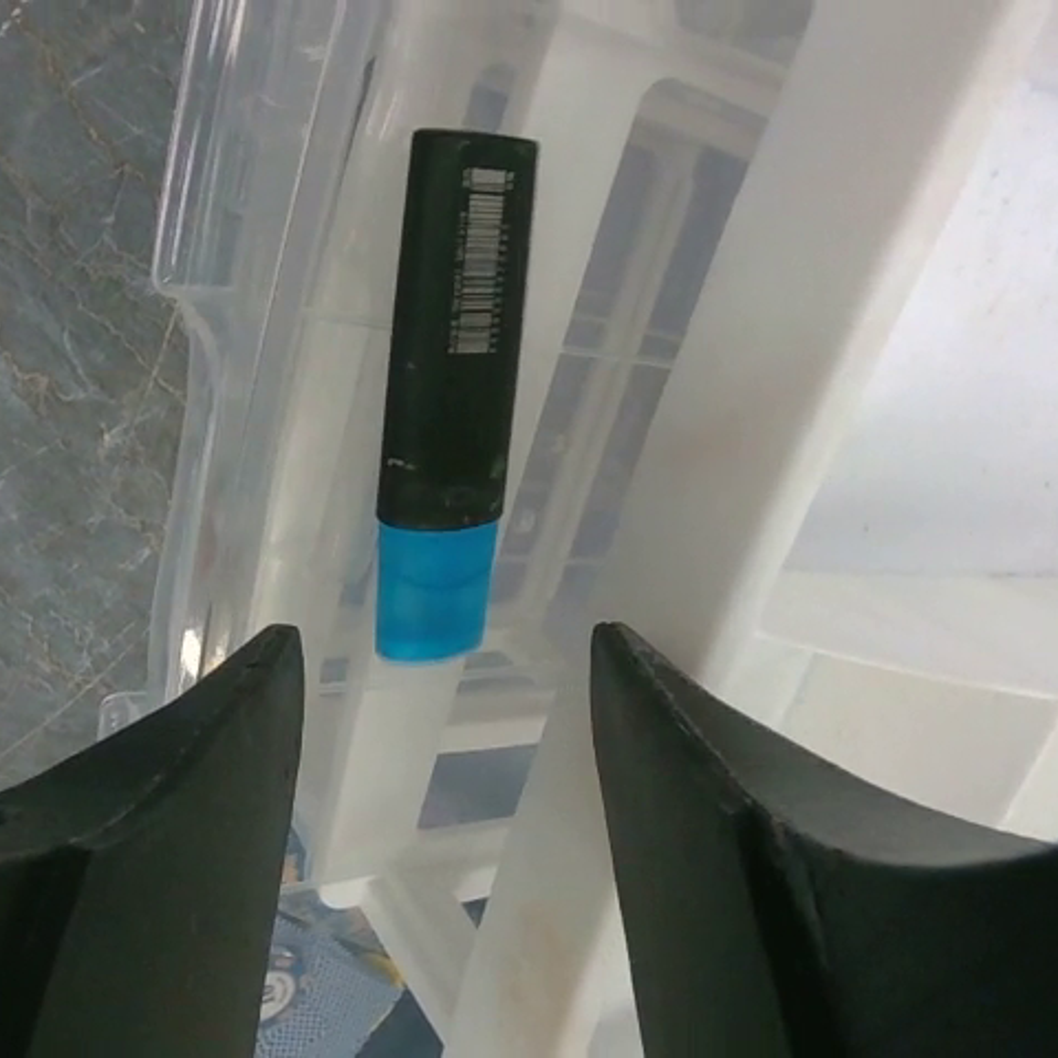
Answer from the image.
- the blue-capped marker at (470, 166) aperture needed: 1.0 in
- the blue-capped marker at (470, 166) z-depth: 6.5 in
